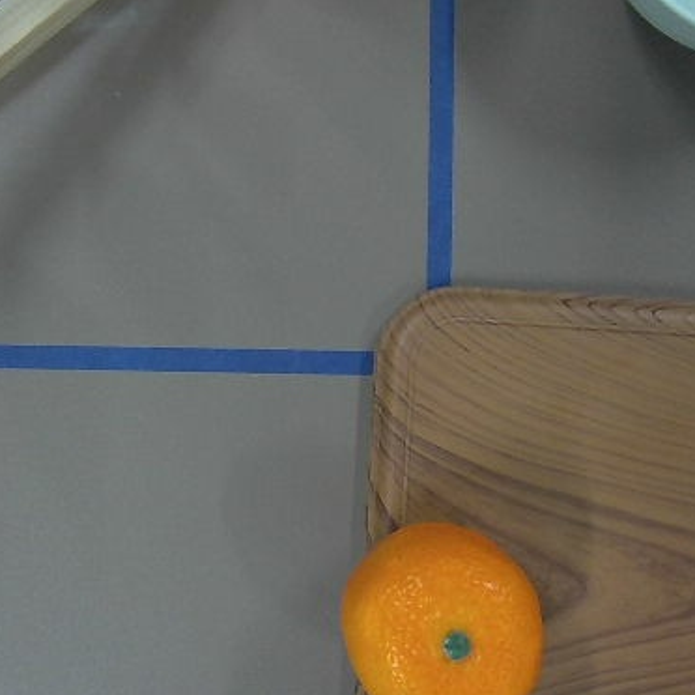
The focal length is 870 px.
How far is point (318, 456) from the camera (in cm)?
35.4
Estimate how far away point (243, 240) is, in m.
0.358
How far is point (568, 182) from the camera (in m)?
0.354
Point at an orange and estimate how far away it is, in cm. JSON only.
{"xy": [445, 626], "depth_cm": 28.8}
